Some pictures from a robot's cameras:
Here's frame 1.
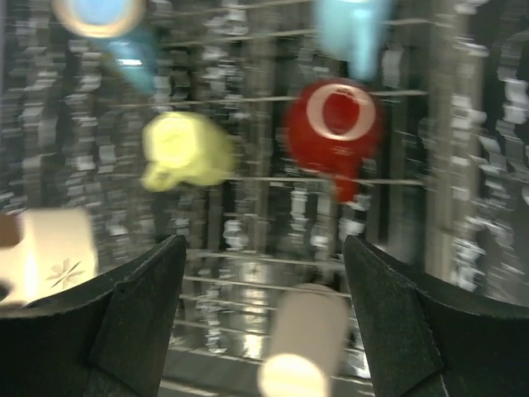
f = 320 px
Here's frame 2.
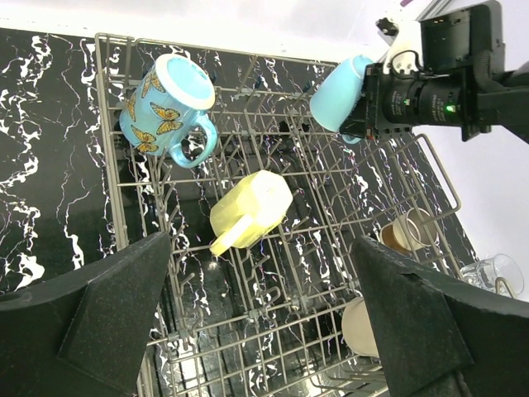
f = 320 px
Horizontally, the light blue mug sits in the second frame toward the left.
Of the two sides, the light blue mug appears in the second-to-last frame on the right.
